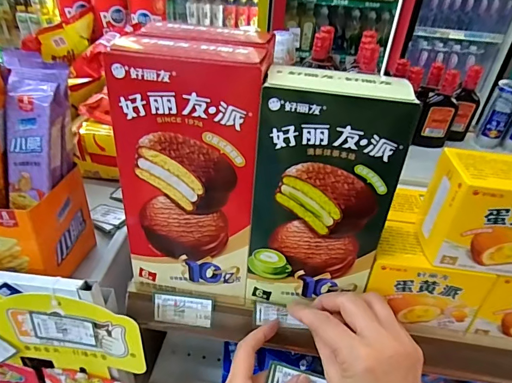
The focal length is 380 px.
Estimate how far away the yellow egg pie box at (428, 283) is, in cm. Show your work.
Opposite edges: (376, 252), (476, 314)
True span ≈ 11.6 cm
Span in the image = √((476 - 376)² + (314 - 252)²) = 118 px
Depth = focal length · true span / span in the image = 380 · 11.6 / 118 = 37.4 cm
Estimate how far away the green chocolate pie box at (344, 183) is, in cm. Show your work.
Opposite edges: (315, 68), (315, 297)
True span ≈ 20.0 cm
Span in the image = 297 - 68 = 229 px
Depth = focal length · true span / span in the image = 380 · 20.0 / 229 = 33.2 cm
